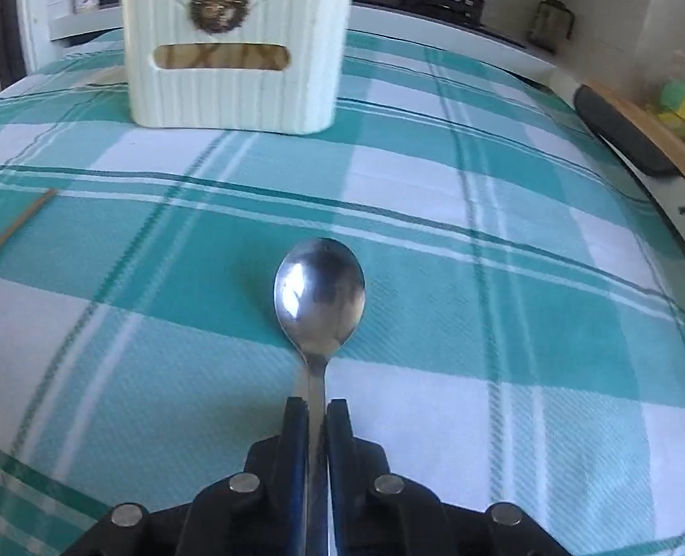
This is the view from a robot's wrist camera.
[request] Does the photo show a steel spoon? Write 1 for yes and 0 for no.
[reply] 1
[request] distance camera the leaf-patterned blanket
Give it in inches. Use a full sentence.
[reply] I can't see the leaf-patterned blanket here.
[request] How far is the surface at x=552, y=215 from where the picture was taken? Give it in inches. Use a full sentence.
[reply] The range from the camera to the surface at x=552, y=215 is 9.8 in.
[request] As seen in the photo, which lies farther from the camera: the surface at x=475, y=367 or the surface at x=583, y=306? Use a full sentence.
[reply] Between the surface at x=583, y=306 and the surface at x=475, y=367, the one that lies farther from the camera is the surface at x=583, y=306.
